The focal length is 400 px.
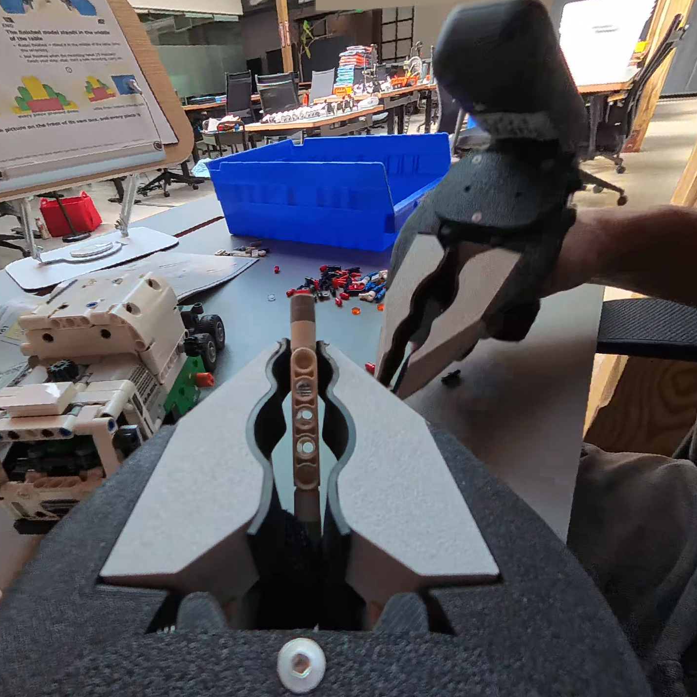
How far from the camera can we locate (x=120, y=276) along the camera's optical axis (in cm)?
23.3

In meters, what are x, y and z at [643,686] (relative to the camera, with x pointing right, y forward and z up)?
(0.038, 0.051, -0.044)

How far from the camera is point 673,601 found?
0.278 m

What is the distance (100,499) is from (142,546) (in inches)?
0.61

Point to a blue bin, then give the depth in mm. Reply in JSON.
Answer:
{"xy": [321, 189], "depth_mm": 507}

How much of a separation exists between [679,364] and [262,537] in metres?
0.949

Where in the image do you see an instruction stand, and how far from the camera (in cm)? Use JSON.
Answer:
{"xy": [5, 46], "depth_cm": 44.6}

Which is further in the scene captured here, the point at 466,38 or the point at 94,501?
the point at 466,38

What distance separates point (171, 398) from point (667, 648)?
0.340 meters

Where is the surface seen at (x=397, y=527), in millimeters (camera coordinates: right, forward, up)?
(9, 70, -33)

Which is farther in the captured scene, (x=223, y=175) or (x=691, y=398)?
(x=691, y=398)

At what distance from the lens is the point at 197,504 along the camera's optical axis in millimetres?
70

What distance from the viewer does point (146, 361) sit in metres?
0.207

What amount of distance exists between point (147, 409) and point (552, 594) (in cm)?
19.3

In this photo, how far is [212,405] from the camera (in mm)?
98

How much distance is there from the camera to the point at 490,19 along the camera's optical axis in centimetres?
17.9

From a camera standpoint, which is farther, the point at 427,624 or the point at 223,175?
the point at 223,175

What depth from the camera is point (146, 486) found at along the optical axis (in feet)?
0.239

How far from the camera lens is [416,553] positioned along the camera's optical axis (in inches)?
2.58
